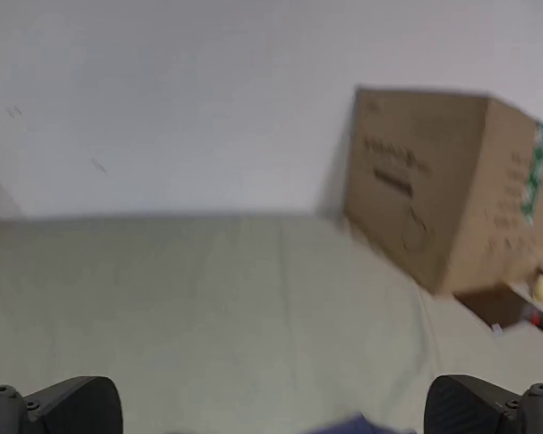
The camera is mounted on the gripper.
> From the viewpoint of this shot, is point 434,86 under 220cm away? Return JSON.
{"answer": true}
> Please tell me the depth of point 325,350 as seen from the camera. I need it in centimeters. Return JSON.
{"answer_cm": 50.0}
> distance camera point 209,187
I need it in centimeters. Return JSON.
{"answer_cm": 107.1}
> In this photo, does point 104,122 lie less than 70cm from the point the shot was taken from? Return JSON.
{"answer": false}
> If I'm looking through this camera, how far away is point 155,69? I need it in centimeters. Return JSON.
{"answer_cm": 87.8}
